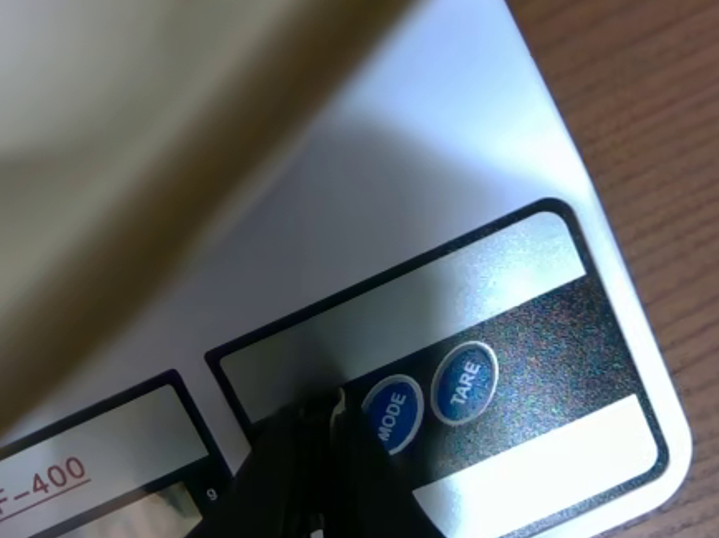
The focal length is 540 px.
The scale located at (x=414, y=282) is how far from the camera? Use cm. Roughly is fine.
9 cm.

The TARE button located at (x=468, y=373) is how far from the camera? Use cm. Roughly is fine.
9 cm.

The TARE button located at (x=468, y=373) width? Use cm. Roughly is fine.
1 cm.

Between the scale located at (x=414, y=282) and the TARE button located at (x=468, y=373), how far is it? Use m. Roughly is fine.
0.02 m.

